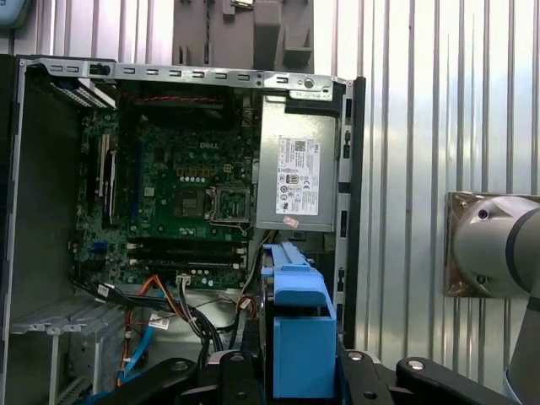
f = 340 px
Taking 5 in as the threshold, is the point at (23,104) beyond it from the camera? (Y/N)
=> Y.
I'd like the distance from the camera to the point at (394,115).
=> 51.1 cm.
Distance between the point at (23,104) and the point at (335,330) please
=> 36.2 cm.
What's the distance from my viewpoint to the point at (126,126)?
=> 42.3 cm.
